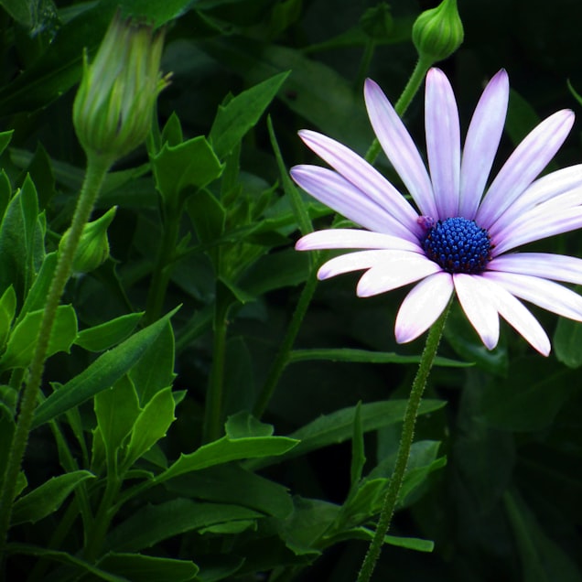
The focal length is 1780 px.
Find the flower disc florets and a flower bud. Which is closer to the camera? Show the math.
Flower disc florets: at (458, 245), depth ≈ 33.6 cm
Flower bud: at (119, 90), depth ≈ 27.8 cm
Compare the depths: 27.8 < 33.6
Closer to the camera: flower bud
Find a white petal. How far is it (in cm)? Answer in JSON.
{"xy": [483, 143], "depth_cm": 34.5}
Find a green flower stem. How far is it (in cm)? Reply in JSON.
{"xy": [315, 258], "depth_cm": 36.8}
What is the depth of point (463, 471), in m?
0.487
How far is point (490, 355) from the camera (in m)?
0.448
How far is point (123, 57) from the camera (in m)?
0.277
